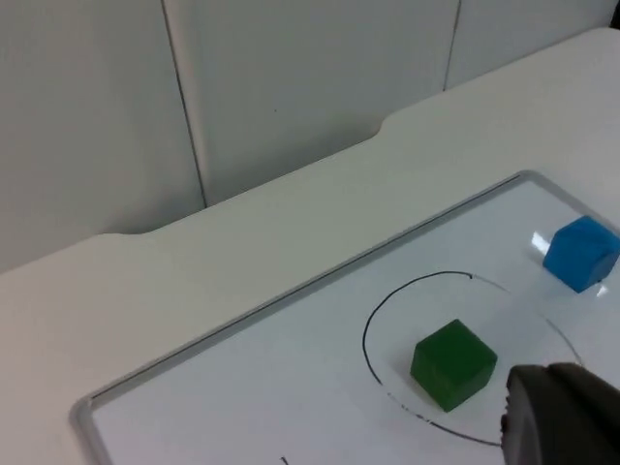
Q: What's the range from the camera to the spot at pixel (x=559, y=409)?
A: 3.8 in
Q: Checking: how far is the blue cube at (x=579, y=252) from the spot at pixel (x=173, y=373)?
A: 16.1 in
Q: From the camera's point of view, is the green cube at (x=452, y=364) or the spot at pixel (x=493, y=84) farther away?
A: The spot at pixel (x=493, y=84)
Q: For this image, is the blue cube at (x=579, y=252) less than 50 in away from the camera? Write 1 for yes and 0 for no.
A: 1
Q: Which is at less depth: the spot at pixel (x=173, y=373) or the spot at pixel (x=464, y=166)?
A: The spot at pixel (x=173, y=373)
